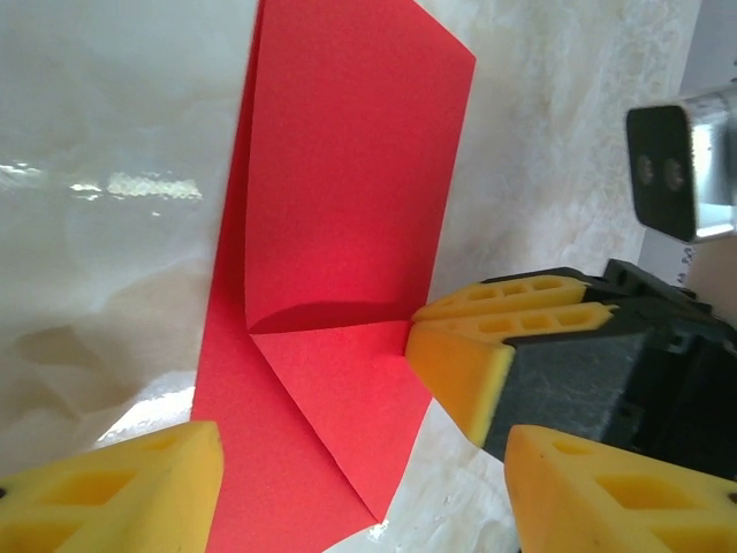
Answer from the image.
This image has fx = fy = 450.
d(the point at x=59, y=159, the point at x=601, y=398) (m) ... 0.136
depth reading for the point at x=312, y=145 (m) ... 0.121
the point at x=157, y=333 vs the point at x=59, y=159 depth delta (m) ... 0.021
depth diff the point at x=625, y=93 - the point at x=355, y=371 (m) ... 0.183
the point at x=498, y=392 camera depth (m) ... 0.121
